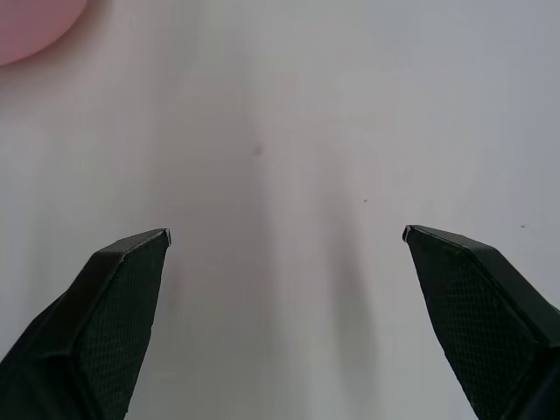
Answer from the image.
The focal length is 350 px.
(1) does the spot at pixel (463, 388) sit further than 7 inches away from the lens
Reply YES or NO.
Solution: NO
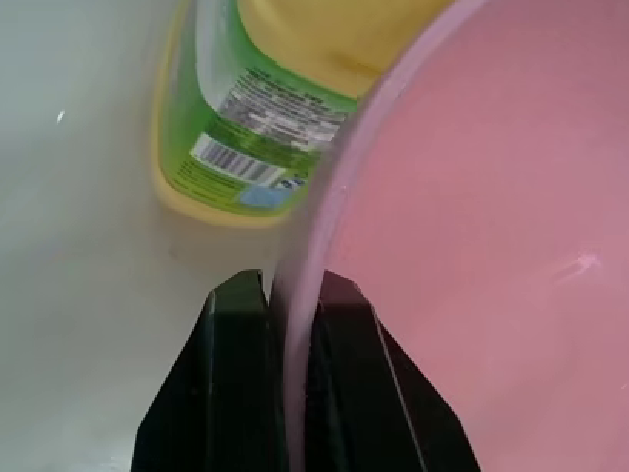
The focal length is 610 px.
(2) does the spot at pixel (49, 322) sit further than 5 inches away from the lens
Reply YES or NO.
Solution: YES
